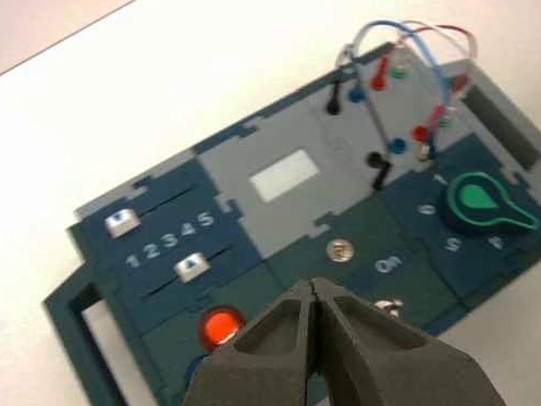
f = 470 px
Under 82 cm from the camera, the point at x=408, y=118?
Yep

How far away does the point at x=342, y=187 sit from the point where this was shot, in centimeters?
36.0 cm

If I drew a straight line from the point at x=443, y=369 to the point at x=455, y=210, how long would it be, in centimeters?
27.3 cm

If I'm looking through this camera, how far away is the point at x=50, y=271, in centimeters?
40.3 cm

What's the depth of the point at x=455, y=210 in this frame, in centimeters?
33.0 cm

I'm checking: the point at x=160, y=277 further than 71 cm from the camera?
Nope

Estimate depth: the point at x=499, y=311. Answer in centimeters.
39.1 cm

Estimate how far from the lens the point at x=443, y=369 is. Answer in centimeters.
7.8 cm

